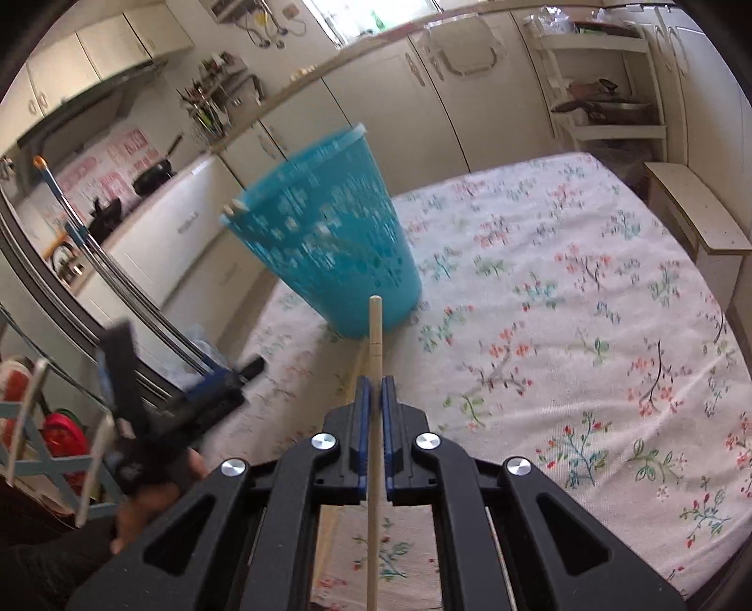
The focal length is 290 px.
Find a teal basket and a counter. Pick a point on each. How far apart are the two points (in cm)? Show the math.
Teal basket: pixel (329, 245), depth: about 18.9 cm
Counter: pixel (316, 74), depth: about 80.0 cm
Difference in the image plane: about 89.0 cm
Depth difference = 80.0 - 18.9 = 61.1 cm
Total distance = sqrt(difference in the image plane^2 + depth difference^2) = sqrt(89.0^2 + 61.1^2) = 108.0 cm
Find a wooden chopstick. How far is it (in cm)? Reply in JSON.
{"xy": [374, 329], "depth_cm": 14.4}
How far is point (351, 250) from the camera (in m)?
0.20
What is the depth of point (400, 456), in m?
0.07
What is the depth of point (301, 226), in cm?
17.5
